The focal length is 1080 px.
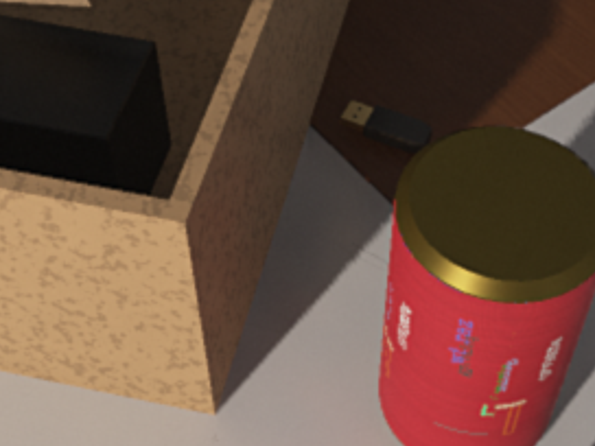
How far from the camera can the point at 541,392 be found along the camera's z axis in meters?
0.352

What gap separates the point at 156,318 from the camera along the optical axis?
364 millimetres

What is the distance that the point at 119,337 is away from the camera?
38.1cm

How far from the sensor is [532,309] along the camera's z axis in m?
0.303

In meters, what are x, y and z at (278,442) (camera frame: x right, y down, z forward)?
(-0.006, 0.080, 0.404)

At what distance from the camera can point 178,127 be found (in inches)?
19.43

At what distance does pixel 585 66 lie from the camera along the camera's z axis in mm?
514

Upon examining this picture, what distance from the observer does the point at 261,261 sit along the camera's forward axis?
17.49 inches

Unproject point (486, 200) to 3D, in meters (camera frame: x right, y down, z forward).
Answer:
(0.056, -0.007, 0.316)

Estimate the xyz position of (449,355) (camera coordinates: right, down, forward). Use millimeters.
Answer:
(47, 40, 331)

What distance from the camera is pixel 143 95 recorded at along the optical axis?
43.4 centimetres

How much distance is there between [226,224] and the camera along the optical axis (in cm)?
36.8
